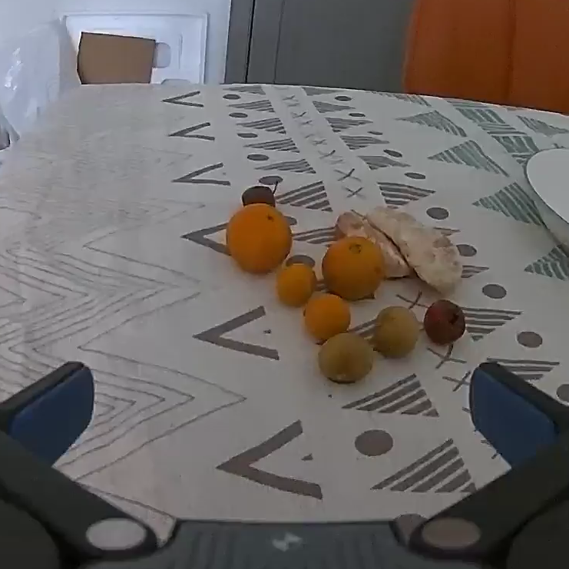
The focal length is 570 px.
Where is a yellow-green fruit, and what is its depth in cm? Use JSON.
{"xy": [348, 358], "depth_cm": 28.4}
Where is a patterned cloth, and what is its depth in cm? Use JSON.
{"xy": [91, 254], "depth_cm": 34.8}
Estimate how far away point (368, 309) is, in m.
0.343
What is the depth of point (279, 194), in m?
0.429
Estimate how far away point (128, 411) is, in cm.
25.5
